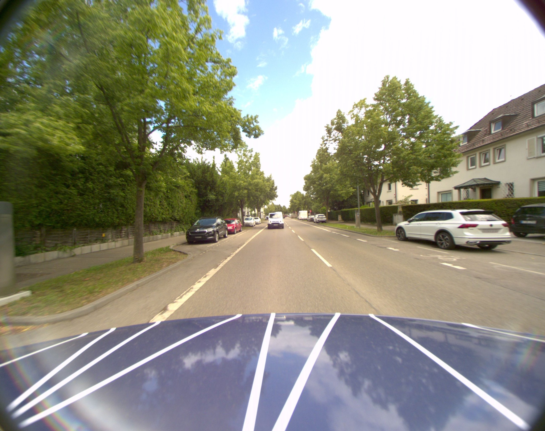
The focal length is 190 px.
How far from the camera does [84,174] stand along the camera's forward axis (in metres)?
7.78

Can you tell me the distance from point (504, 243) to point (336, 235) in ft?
29.3

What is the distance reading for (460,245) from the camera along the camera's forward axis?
7.25 m

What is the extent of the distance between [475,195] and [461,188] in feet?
6.00

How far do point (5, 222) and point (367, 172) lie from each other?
16103mm

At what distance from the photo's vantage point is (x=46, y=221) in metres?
6.69

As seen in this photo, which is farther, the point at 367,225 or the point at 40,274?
the point at 367,225

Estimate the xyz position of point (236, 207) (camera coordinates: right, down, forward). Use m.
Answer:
(-5.55, -1.54, 28.57)

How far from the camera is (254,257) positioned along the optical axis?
25.7 feet

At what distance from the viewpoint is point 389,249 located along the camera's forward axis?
895cm

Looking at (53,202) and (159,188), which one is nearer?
(53,202)

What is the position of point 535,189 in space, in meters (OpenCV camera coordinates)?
(17.99, -1.93, 13.16)

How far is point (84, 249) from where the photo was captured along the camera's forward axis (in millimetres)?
8137

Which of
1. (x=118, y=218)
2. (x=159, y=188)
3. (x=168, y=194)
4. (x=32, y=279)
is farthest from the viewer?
(x=168, y=194)

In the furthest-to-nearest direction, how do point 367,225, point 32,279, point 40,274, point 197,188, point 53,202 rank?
point 367,225, point 197,188, point 53,202, point 40,274, point 32,279

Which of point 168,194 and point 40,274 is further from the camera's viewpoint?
point 168,194

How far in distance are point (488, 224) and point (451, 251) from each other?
1.51 meters

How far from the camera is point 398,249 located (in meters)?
8.79

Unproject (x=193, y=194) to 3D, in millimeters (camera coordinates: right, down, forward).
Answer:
(-7001, -2039, 16646)

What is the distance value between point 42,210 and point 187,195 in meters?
9.81

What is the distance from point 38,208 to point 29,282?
2.74m

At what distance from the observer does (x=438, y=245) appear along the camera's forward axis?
823cm

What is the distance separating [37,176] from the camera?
6.32m
